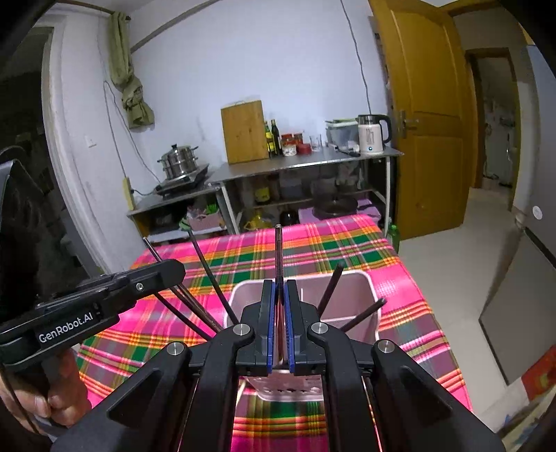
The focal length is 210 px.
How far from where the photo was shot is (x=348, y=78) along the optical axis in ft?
4.011

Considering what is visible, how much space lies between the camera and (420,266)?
123.4 cm

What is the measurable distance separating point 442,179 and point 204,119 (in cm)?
188.2

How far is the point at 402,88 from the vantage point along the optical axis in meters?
0.937

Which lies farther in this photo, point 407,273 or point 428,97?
point 428,97

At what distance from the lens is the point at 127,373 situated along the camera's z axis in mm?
262

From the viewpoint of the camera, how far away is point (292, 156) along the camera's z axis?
136.4 centimetres

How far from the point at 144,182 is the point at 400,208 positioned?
6.434ft

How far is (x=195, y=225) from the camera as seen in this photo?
4.304 ft

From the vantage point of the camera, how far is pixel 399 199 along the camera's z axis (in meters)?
1.314

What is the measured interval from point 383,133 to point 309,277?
47.96 inches

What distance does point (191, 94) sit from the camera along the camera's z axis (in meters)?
1.292

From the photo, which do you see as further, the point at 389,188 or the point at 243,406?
the point at 389,188

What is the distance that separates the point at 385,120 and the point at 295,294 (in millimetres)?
1292

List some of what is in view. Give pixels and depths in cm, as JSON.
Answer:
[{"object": "white utensil holder", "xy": [368, 296], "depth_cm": 19.7}, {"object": "plaid-covered worktop", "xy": [348, 250], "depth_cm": 47.0}]

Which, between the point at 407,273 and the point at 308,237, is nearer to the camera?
the point at 407,273

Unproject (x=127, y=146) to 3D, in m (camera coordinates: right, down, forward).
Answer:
(-1.124, -0.657, 1.221)

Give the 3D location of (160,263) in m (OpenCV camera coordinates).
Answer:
(-0.081, 0.020, 0.132)
